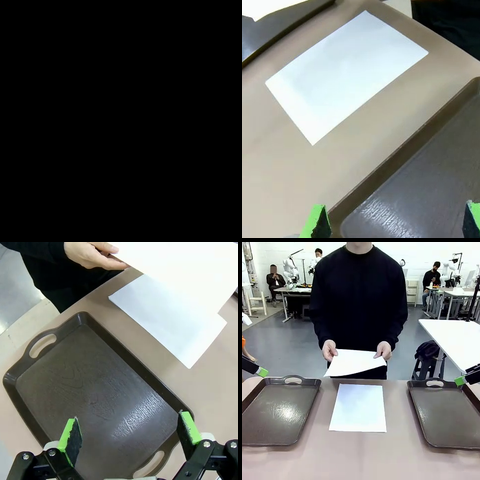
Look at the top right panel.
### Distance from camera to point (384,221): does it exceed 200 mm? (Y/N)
Y

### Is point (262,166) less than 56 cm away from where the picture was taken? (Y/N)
Y

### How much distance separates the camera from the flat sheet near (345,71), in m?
Somewhere near 0.509 m.

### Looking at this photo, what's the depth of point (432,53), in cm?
Somewhere near 49.5 cm.

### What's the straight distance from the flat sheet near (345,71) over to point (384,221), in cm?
Estimated: 30.3 cm.

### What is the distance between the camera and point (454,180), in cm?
36.0 cm or so.

